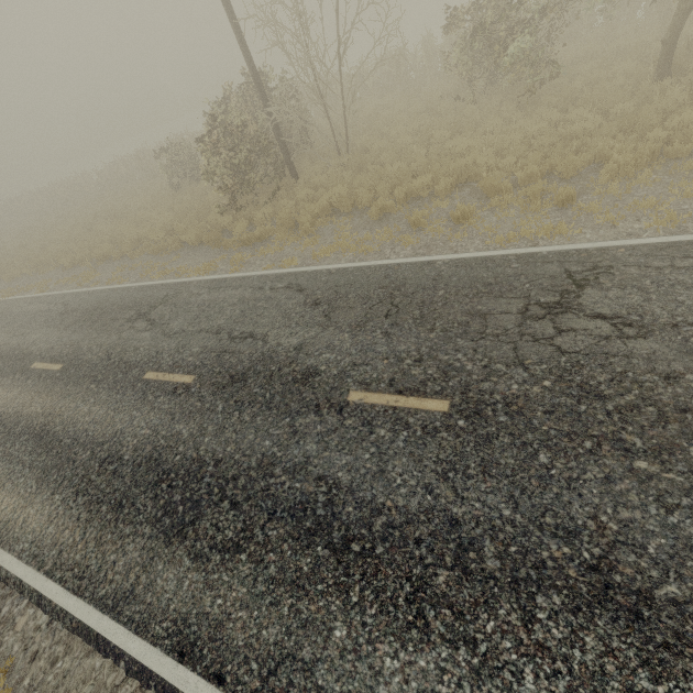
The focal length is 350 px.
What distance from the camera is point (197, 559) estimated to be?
4539 millimetres

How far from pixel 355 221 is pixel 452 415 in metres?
7.06

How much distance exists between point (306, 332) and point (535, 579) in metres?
5.02

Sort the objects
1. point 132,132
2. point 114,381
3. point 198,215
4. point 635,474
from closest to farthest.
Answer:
point 635,474, point 114,381, point 198,215, point 132,132

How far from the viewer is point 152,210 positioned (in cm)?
1859

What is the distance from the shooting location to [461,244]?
24.8 ft

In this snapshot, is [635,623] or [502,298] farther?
[502,298]

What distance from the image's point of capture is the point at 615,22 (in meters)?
13.1

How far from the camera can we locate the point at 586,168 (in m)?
8.04

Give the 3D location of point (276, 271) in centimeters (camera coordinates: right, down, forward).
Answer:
(-183, -197, 921)

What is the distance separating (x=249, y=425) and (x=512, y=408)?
3.91m

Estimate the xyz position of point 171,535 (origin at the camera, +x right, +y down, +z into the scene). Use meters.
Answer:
(-2.44, 2.62, 4.90)

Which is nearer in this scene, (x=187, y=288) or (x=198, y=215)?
(x=187, y=288)

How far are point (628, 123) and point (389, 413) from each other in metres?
9.18

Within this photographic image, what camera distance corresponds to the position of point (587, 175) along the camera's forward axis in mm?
7805

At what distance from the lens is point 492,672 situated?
2.99 meters

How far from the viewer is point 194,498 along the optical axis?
16.9 feet

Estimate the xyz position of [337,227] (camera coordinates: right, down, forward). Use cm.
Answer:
(-27, -342, 1008)

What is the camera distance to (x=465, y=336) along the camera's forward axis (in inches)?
216

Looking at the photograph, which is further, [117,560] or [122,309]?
[122,309]

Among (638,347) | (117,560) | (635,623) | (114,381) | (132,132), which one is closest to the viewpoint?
(635,623)
